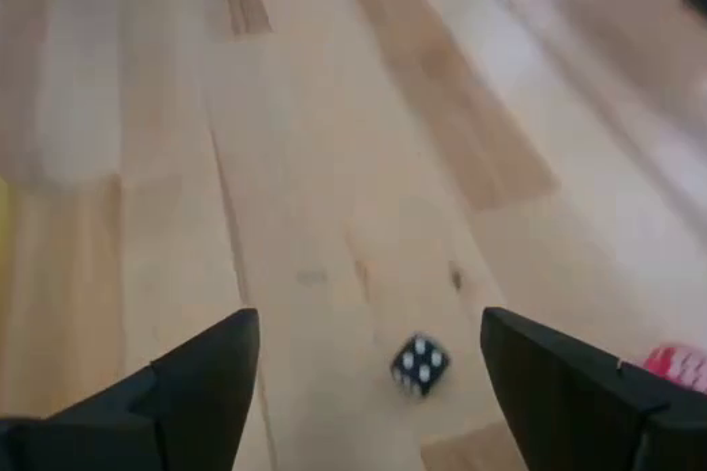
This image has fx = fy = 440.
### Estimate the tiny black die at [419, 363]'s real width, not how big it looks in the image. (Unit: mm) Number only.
15

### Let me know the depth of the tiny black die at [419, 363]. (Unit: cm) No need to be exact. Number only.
14

